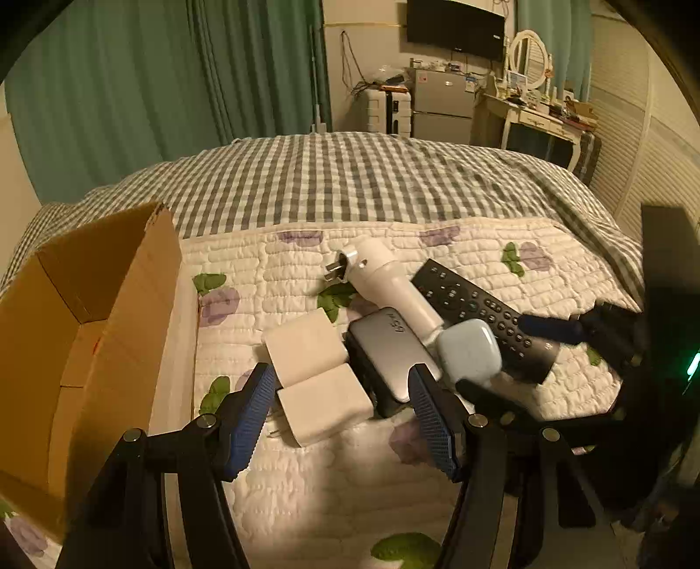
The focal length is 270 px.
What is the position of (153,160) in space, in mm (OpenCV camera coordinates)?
(-989, -730, 1033)

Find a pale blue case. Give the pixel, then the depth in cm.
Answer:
(470, 352), 17.2 cm

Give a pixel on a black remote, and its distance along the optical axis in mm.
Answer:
(481, 313), 196 mm

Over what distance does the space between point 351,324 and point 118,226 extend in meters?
0.20

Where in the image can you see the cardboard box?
[88, 315]

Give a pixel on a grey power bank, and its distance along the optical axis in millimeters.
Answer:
(392, 357), 165 millimeters

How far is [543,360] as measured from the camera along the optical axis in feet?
0.54

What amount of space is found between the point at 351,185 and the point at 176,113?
5.380 ft

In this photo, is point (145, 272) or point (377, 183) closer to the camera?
point (145, 272)

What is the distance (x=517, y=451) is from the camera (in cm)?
6.0

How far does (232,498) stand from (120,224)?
20.9 centimetres

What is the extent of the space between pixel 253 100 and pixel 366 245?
2072 millimetres

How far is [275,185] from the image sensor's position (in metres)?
0.29

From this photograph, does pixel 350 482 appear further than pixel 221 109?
No

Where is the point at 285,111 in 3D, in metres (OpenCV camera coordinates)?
(-0.408, -1.384, 1.619)

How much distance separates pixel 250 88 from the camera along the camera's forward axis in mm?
1460

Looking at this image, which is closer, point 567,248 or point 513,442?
point 513,442

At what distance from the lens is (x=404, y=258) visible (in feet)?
0.80

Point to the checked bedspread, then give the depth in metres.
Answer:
[350, 184], 0.296 metres

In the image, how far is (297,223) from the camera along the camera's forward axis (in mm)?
261

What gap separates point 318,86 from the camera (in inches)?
58.65

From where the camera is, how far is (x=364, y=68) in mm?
1331
